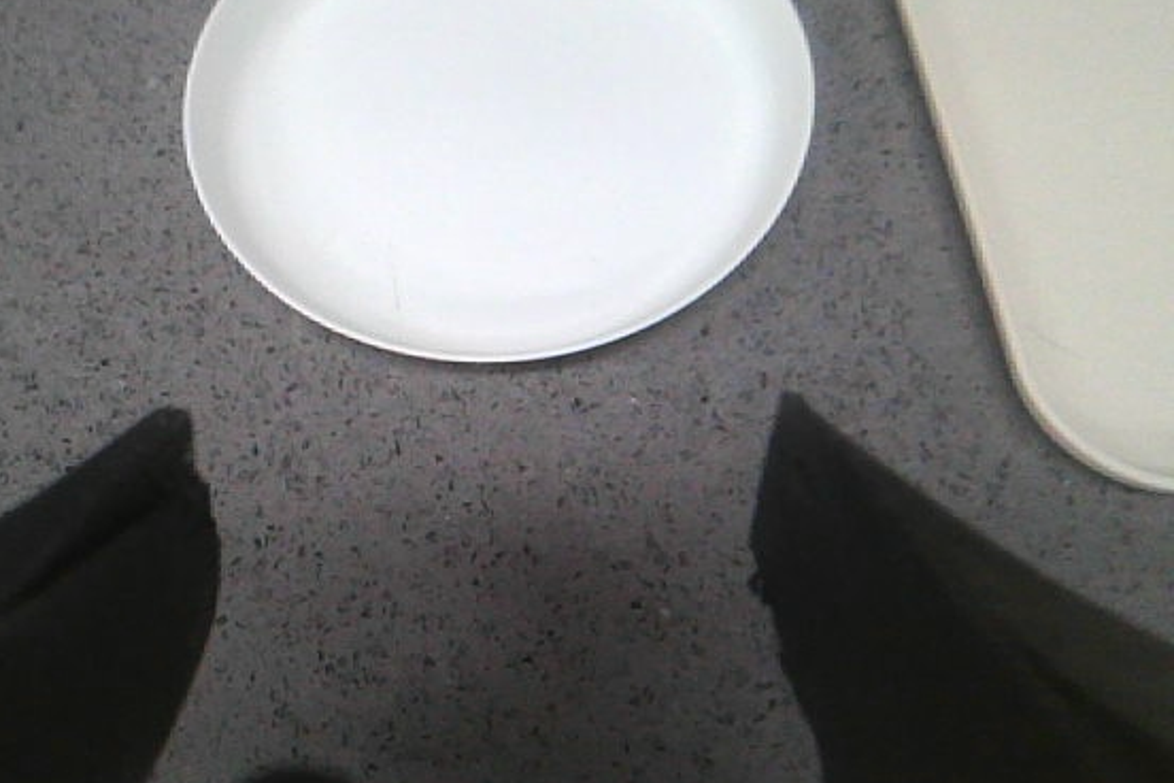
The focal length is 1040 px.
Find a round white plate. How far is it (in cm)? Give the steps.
Location: (500, 98)
Edge pixels: (186, 108), (811, 108)
Span in pixels = 811 - 186 = 625 px
Real span ≈ 18.2 cm
Depth = focal length · real span / span in pixels = 1040 · 18.2 / 625 = 30.3 cm
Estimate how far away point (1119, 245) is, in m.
0.285
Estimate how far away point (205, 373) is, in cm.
29.1
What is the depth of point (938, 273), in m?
0.288
